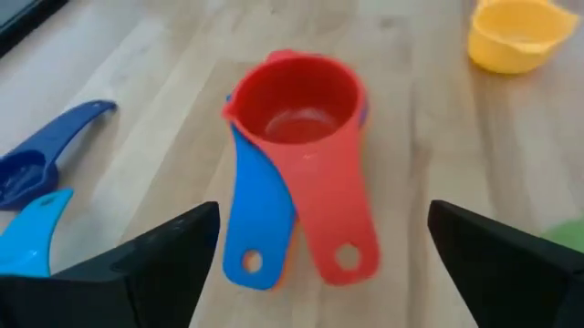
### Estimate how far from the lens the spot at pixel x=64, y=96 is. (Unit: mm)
306 mm

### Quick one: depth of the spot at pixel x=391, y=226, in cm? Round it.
18 cm

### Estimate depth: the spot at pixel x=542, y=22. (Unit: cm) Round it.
23 cm

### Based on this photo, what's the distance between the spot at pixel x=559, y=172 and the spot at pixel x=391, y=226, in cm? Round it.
11 cm

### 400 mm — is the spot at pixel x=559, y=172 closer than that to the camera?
yes

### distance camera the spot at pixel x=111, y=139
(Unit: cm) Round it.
26 cm

